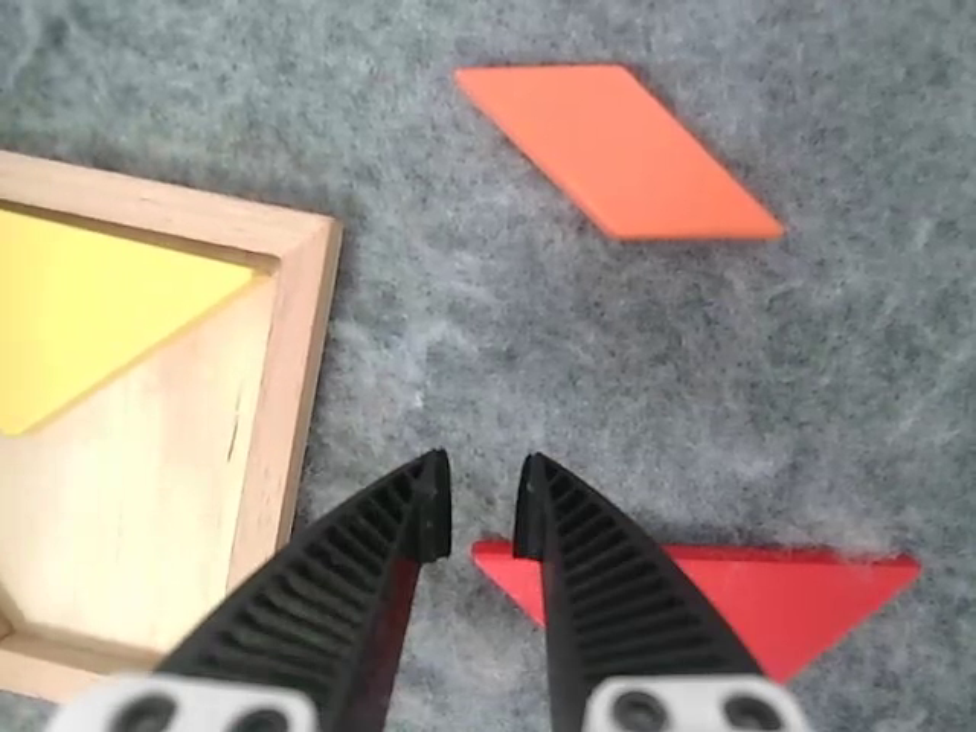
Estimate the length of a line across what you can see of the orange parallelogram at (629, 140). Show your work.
Physical size: about 2.6 cm
Opposite edges: (572, 198), (664, 106)
Size in the image = sqrt((664 - 572)^2 + (198 - 106)^2) = 130 px
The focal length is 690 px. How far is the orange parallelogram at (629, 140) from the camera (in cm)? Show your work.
Depth = focal length * physical size / size in the image = 690 * 2.6 / 130 = 13.8 cm
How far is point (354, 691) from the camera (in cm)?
7.7
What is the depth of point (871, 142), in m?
0.147
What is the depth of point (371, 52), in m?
0.153
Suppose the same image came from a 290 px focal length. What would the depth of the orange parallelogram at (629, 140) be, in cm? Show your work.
Depth = focal length * physical size / size in the image = 290 * 2.6 / 130 = 5.8 cm
